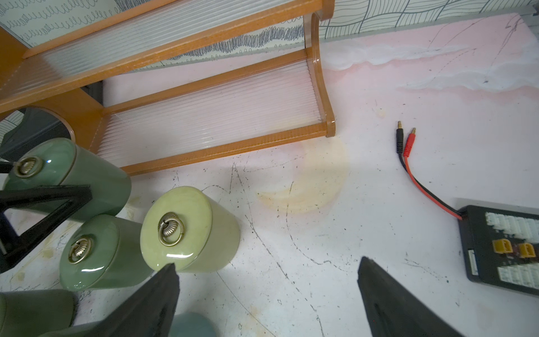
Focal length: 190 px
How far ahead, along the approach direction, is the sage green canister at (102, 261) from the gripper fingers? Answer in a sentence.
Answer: Measured along the approach axis, the fingertips are short of the sage green canister at (102, 261) by 7.3 cm.
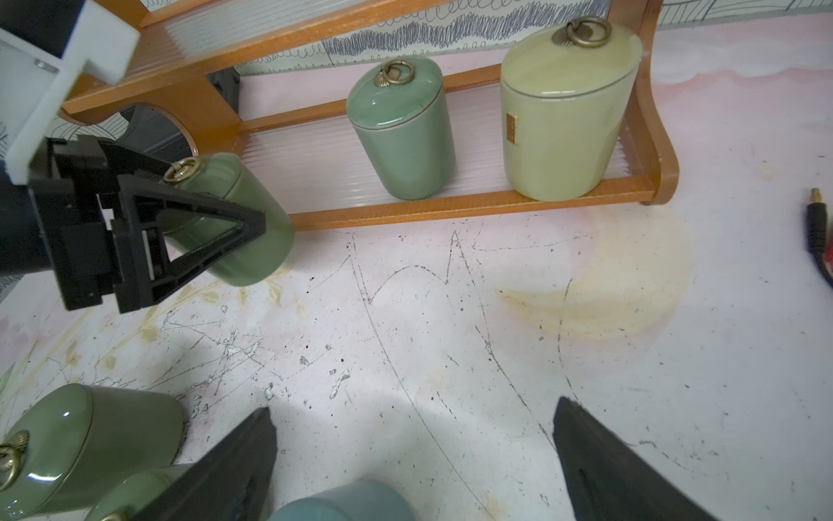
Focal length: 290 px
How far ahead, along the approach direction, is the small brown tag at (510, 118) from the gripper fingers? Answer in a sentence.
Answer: Measured along the approach axis, the fingertips are short of the small brown tag at (510, 118) by 15.6 cm.
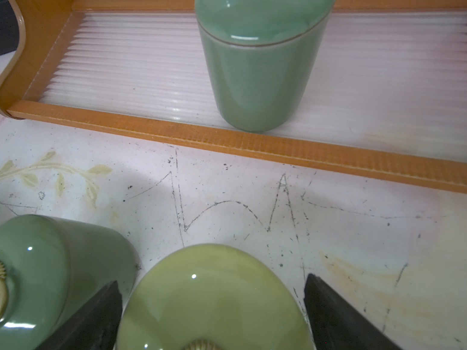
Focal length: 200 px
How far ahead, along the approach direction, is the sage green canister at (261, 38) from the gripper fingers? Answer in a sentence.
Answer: Measured along the approach axis, the fingertips are short of the sage green canister at (261, 38) by 6.0 cm.
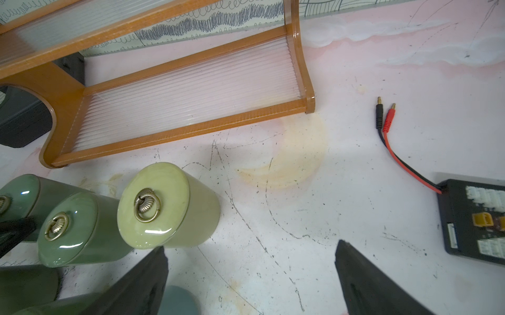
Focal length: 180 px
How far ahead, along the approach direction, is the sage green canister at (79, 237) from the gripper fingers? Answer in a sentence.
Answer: Measured along the approach axis, the fingertips are short of the sage green canister at (79, 237) by 6.6 cm.
